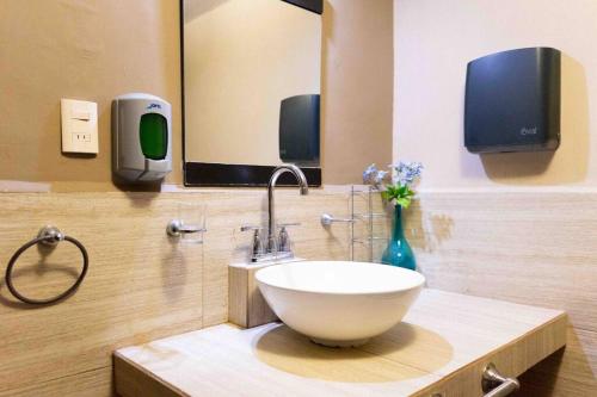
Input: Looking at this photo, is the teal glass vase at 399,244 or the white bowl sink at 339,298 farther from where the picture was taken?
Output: The teal glass vase
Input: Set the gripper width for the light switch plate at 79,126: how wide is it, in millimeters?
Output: Approx. 76 millimeters
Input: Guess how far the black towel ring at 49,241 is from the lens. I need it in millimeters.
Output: Approx. 1210 millimeters
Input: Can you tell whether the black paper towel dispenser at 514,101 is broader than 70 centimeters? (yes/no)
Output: No
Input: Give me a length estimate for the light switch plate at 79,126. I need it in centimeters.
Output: Approx. 11.6 centimeters
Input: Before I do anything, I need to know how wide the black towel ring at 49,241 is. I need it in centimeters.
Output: Approx. 17.6 centimeters
